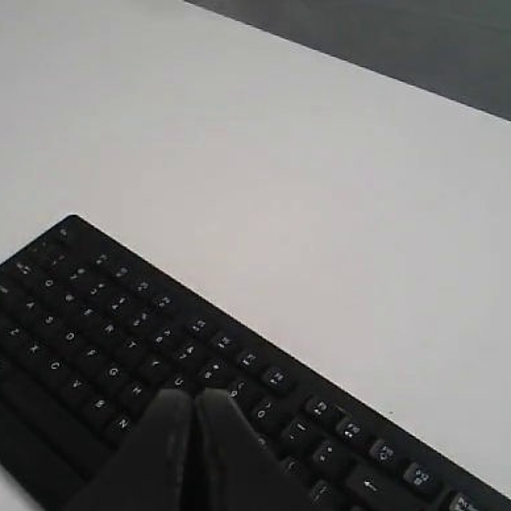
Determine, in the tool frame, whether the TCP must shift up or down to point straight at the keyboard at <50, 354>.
Down
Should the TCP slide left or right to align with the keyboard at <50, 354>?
Left
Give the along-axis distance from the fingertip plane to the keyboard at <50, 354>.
9.5 inches
